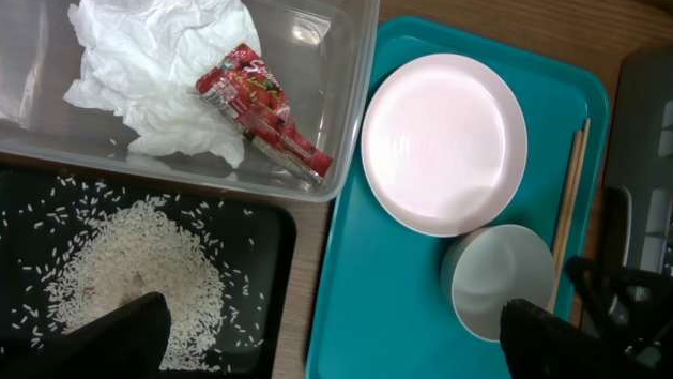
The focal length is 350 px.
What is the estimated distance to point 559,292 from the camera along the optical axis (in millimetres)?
413

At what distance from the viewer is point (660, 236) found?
0.37 m

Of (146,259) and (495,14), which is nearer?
(146,259)

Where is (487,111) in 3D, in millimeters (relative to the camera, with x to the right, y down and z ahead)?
(166, -86, 382)

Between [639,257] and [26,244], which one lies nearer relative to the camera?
[26,244]

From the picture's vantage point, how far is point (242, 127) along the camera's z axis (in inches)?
11.25

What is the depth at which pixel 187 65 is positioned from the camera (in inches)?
11.64

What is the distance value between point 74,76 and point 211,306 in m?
0.24

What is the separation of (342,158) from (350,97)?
1.80 inches

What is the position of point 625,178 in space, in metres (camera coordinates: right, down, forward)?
(0.341, -0.013, 0.406)

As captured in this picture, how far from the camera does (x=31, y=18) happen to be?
289 mm

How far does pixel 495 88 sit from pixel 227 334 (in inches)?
14.85

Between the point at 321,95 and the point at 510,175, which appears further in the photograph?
the point at 510,175

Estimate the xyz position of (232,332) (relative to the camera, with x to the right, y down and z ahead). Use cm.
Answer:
(-10.2, 14.1, 34.1)

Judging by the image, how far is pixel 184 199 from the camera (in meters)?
0.32

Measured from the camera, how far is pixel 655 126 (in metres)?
0.38

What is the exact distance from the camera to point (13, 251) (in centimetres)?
29.7

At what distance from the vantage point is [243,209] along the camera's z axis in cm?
33.7

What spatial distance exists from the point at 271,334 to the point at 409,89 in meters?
0.29

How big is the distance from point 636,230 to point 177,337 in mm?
503

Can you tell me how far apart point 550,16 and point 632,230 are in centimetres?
26.4
